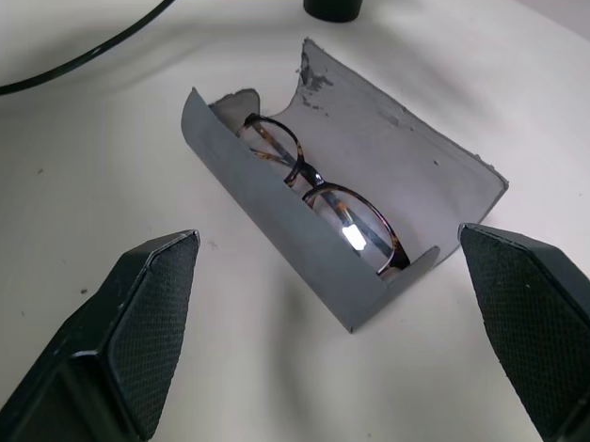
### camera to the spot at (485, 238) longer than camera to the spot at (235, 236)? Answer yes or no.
No.

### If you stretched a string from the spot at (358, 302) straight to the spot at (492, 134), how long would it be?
20.1 centimeters.

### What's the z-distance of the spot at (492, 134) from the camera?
28.1 centimeters.

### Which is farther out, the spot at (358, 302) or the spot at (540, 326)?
The spot at (358, 302).

